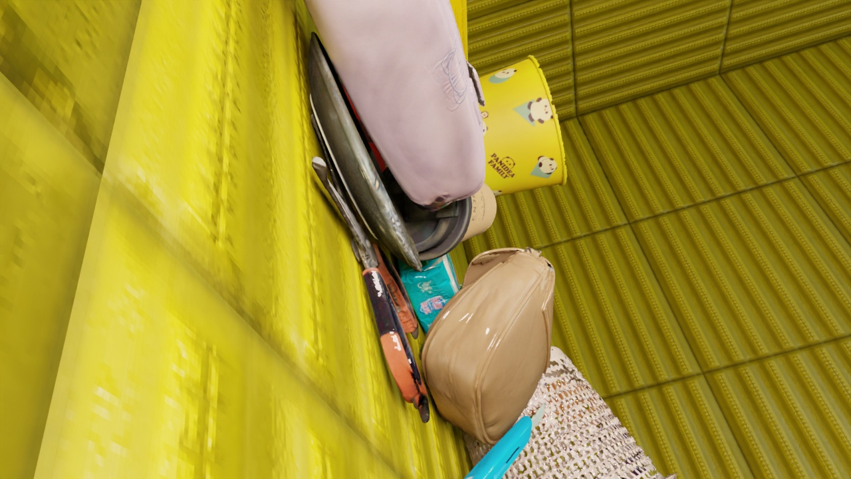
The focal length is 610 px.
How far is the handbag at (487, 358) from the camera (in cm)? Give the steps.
Opposite edges: (539, 251), (446, 419)
Actual span ≈ 18.2 cm
Span in the image = sqrt((539 - 446)^2 + (419 - 251)^2) = 192 px
Distance = focal length * actual span / span in the image = 610 * 18.2 / 192 = 57.8 cm
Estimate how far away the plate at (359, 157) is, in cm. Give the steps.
Opposite edges: (310, 37), (418, 269)
Actual span ≈ 18.0 cm
Span in the image = sqrt((418 - 310)^2 + (269 - 37)^2) = 256 px
Distance = focal length * actual span / span in the image = 610 * 18.0 / 256 = 42.9 cm
